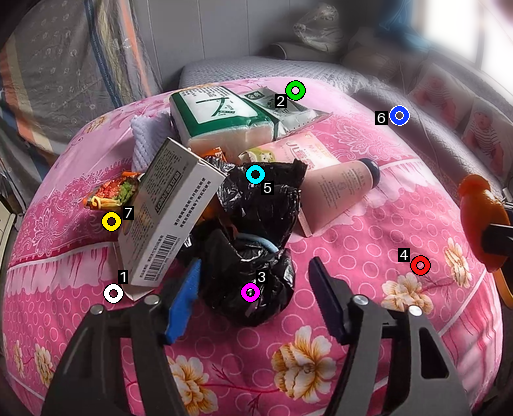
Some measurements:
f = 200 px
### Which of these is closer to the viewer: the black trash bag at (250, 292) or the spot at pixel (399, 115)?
The black trash bag at (250, 292)

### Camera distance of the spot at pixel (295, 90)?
35.7 cm

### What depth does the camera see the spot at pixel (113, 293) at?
12.2 cm

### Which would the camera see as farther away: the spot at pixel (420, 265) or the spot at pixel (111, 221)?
The spot at pixel (111, 221)

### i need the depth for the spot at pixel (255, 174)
15.8 cm

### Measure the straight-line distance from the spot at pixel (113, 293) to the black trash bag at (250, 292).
11.9 cm

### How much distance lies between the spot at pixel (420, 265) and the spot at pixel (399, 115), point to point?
91.3 cm

